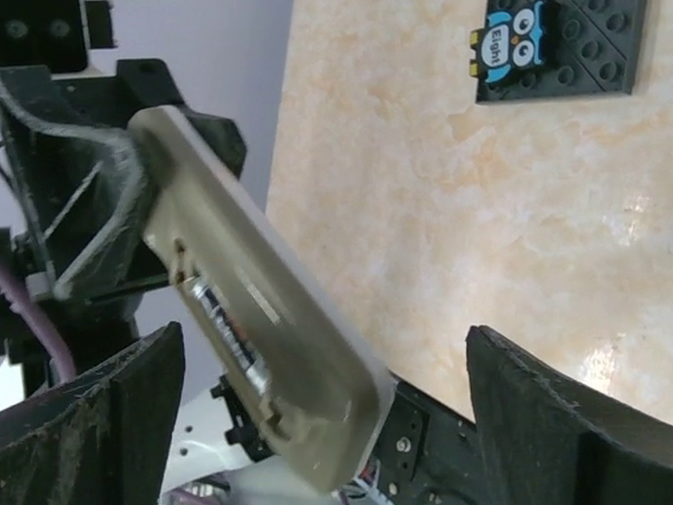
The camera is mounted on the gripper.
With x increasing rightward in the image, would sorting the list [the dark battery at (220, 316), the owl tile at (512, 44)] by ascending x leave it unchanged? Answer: Yes.
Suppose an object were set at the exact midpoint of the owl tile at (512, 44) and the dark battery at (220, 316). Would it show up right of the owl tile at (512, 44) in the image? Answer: No.
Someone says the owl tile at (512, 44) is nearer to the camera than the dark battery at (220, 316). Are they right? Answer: No.
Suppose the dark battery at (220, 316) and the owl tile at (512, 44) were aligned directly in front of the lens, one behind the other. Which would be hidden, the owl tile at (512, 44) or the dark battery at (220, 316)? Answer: The owl tile.
